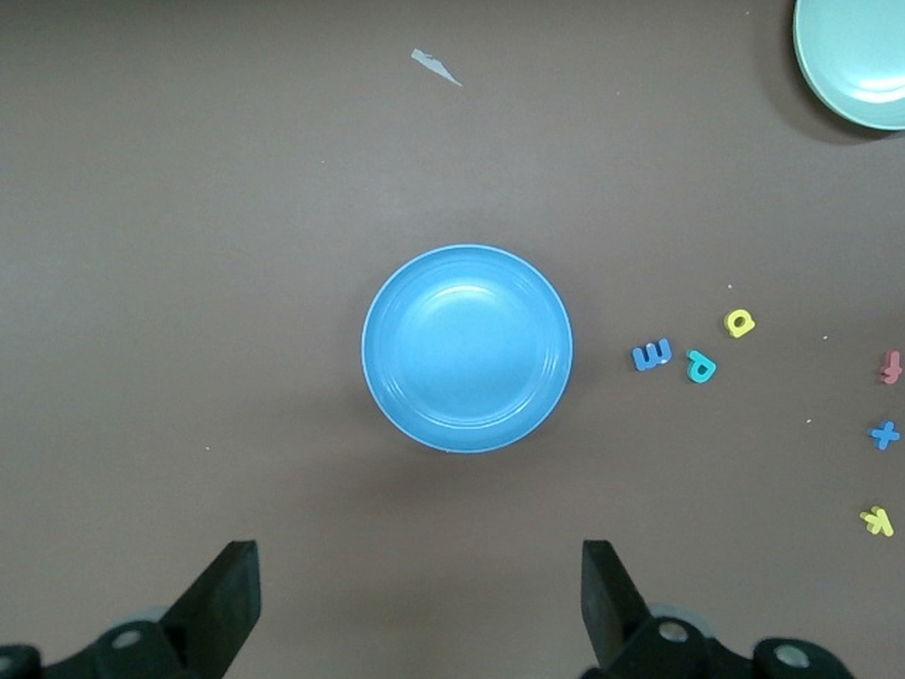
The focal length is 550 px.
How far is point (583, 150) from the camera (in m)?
0.518
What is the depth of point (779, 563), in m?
0.576
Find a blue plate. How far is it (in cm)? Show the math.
Position in the image: (467, 338)
Edge pixels: (362, 348), (571, 348)
Size in the image = 571 - 362 = 209 px
True size ≈ 19.7 cm
Depth = focal length × true size / size in the image = 550 × 19.7 / 209 = 51.8 cm
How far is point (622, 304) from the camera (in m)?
0.537
